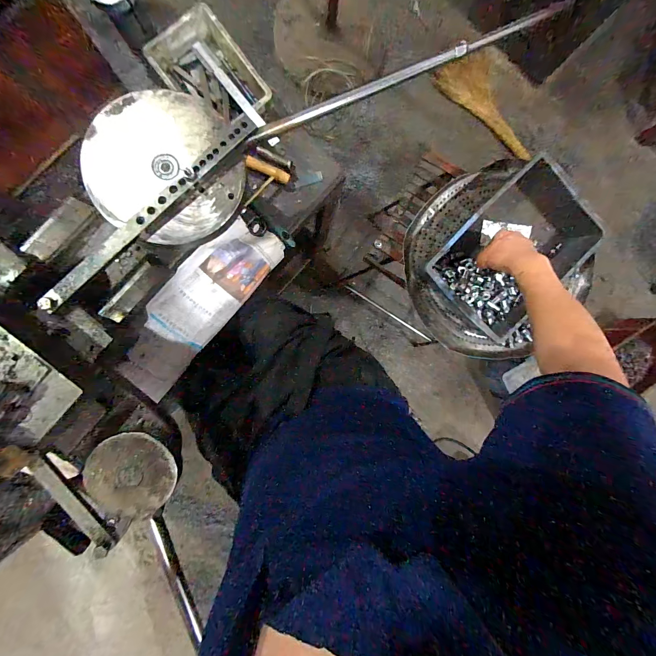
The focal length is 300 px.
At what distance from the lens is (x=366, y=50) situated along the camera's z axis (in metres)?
1.21

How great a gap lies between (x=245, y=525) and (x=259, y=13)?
1633 mm

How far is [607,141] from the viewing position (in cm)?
147.1

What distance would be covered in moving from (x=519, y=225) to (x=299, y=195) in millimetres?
453

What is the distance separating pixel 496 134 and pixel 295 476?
5.247 ft

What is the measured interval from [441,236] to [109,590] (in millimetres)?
2000

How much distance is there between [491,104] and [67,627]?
287.5 centimetres

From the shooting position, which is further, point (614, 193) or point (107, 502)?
point (614, 193)

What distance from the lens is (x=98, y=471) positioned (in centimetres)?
34.0

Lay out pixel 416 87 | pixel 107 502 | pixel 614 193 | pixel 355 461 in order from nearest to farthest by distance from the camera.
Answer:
1. pixel 107 502
2. pixel 355 461
3. pixel 416 87
4. pixel 614 193

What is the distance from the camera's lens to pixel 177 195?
14.25 inches

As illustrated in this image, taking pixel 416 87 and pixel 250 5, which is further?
pixel 416 87

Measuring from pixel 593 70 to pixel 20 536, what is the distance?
222.5 cm

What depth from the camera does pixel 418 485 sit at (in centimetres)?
38.4

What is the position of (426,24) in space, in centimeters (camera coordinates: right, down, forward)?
(40.1, -123.2, 119.6)

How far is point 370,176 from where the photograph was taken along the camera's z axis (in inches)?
51.54

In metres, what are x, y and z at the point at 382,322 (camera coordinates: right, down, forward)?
(0.231, -0.020, 1.253)

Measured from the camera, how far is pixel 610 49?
1.12m

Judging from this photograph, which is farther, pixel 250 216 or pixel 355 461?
pixel 250 216

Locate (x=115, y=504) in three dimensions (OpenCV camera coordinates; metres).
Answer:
(-0.248, 0.207, 0.350)

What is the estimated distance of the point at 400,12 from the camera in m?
1.16

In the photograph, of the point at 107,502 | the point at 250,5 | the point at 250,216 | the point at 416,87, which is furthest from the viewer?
the point at 416,87

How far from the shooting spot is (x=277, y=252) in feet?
1.71
